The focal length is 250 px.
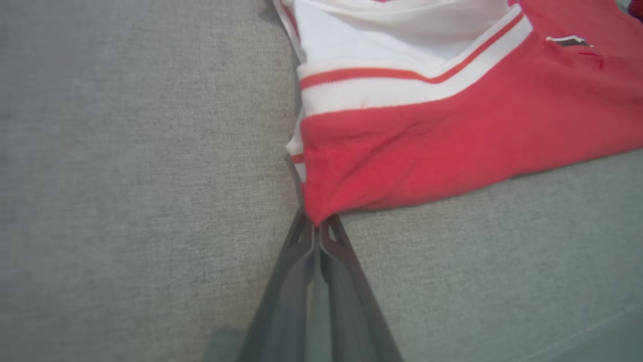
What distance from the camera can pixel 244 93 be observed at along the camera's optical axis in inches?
4.64

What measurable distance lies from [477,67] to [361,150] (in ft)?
0.308

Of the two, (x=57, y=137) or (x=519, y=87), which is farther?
(x=519, y=87)

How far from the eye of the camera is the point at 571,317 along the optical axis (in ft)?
0.412

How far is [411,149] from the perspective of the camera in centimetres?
11.6

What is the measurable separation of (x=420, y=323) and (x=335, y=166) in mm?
76

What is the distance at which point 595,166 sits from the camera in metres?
0.160

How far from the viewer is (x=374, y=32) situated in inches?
5.04

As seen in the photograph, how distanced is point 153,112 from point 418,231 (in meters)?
0.129

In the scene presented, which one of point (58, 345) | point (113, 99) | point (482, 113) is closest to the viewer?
point (58, 345)

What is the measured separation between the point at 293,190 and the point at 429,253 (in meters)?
0.069

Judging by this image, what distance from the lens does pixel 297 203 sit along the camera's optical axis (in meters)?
0.105

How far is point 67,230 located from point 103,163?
0.088 ft

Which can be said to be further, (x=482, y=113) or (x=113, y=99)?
(x=482, y=113)

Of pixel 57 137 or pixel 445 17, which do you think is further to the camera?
pixel 445 17

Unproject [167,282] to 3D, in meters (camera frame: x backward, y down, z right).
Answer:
(-0.086, 0.032, -0.055)

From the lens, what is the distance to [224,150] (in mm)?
106

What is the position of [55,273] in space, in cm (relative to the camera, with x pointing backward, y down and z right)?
(-7.8, 2.8, -9.0)

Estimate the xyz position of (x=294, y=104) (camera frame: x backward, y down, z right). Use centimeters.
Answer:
(-12.2, -4.3, -1.3)

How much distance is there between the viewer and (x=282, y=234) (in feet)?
0.327

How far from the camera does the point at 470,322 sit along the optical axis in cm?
11.0

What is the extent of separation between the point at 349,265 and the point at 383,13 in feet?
0.432

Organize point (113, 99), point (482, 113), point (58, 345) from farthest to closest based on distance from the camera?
1. point (482, 113)
2. point (113, 99)
3. point (58, 345)
